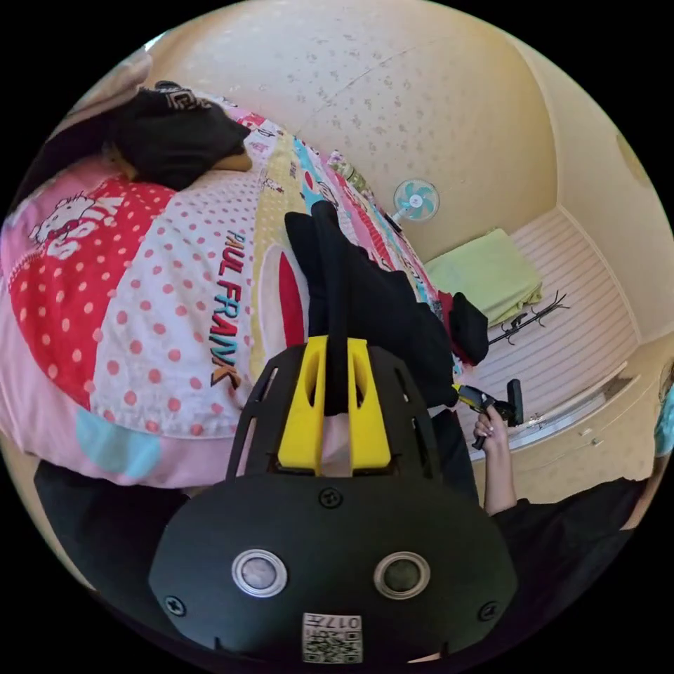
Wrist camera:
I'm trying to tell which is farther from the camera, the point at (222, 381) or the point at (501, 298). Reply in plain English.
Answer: Seen from the camera, of the point at (222, 381) and the point at (501, 298) the further one is the point at (501, 298).
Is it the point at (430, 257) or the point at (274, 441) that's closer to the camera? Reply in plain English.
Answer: Measured from the camera, the closer of the point at (430, 257) and the point at (274, 441) is the point at (274, 441).
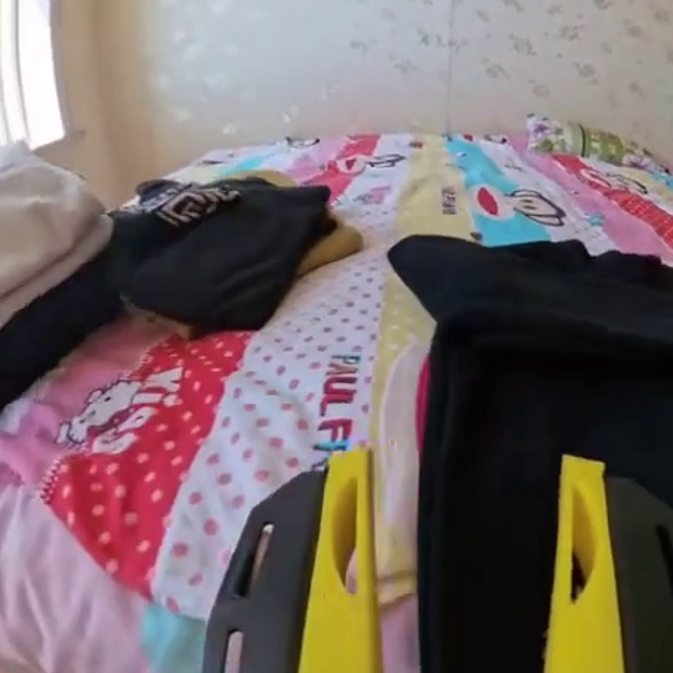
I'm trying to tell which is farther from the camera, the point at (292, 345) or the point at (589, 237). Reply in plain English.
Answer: Seen from the camera, of the point at (292, 345) and the point at (589, 237) the further one is the point at (589, 237).
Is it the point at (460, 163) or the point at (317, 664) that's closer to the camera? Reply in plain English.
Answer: Measured from the camera, the closer of the point at (460, 163) and the point at (317, 664) is the point at (317, 664).
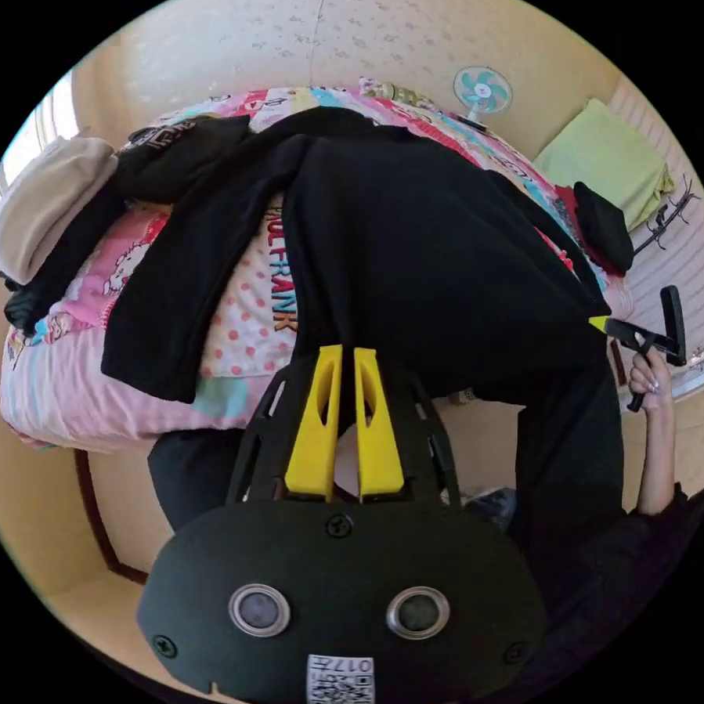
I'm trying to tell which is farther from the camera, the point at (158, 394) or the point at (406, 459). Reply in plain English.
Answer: Seen from the camera, of the point at (158, 394) and the point at (406, 459) the further one is the point at (158, 394).
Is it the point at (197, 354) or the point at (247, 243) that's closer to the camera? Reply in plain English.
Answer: Measured from the camera, the closer of the point at (197, 354) and the point at (247, 243) is the point at (197, 354).
